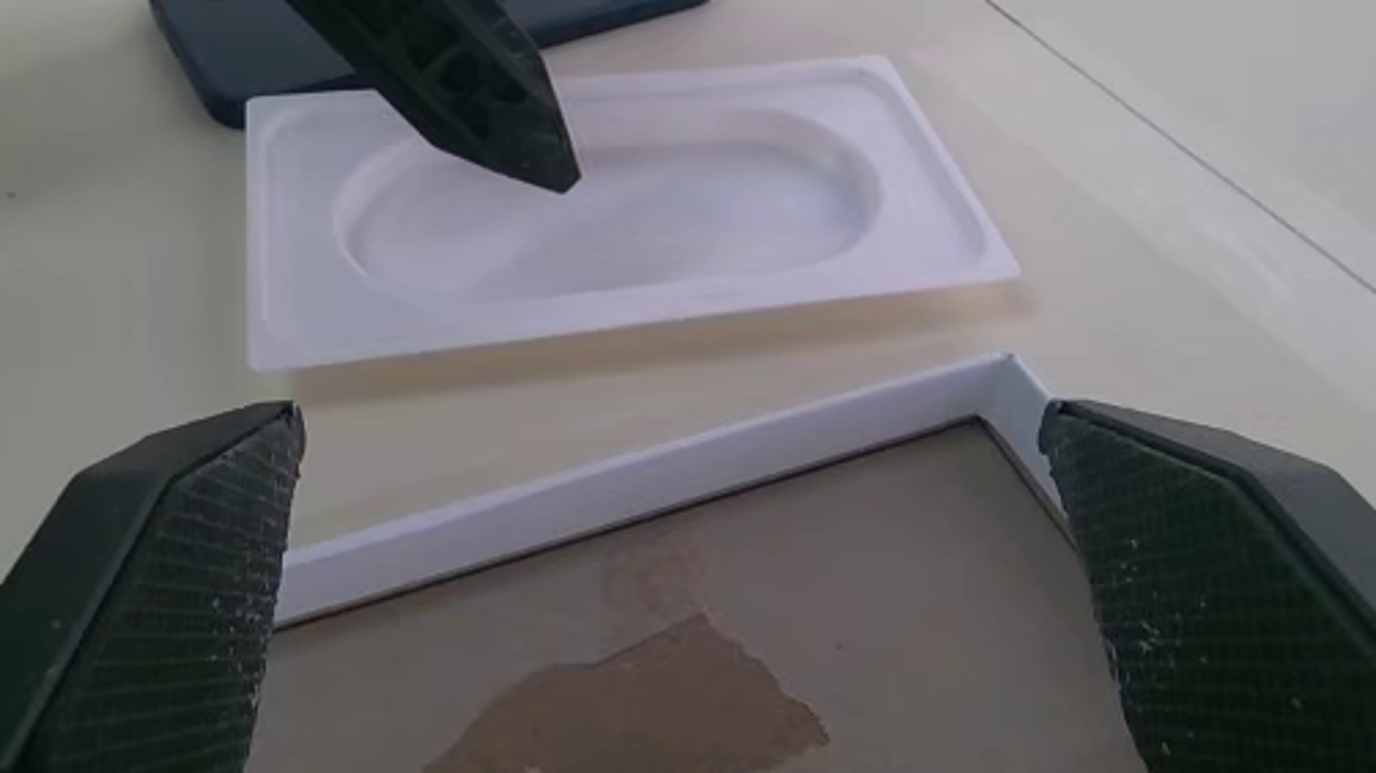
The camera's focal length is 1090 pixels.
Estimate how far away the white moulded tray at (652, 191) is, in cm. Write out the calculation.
Actual span ≈ 17.5 cm
Endpoints: (250, 236), (950, 159)
Span in pixels = √((950 - 250)² + (236 - 159)²) = 704 px
Distance = focal length · actual span / span in pixels = 1090 · 17.5 / 704 = 27.1 cm
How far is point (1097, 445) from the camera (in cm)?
9.2
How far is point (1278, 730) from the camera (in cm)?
6.8
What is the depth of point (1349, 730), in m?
0.062
